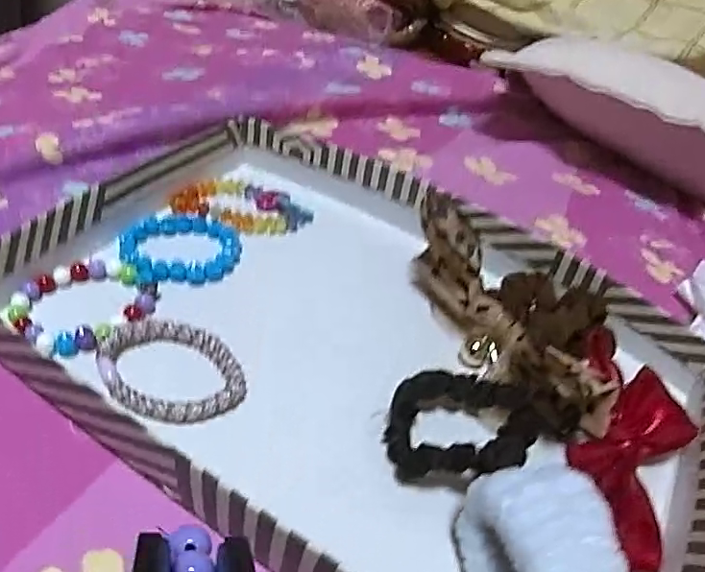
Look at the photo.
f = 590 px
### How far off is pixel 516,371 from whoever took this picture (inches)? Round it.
Somewhere near 11in.

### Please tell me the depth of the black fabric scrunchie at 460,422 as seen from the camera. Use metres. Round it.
It's 0.25m away.

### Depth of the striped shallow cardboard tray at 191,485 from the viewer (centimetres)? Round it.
I'd estimate 17cm.

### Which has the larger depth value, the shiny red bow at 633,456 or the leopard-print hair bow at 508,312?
Farther: the leopard-print hair bow

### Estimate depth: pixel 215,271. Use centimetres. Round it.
Estimated at 29cm.

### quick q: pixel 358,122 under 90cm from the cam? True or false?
True.

